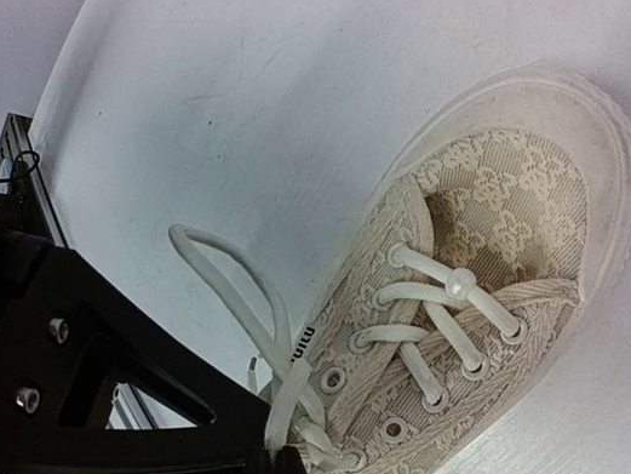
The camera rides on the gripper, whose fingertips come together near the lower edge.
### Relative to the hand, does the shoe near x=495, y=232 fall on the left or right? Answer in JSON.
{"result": "right"}

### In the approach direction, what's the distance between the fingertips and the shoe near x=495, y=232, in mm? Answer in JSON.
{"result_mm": 56}

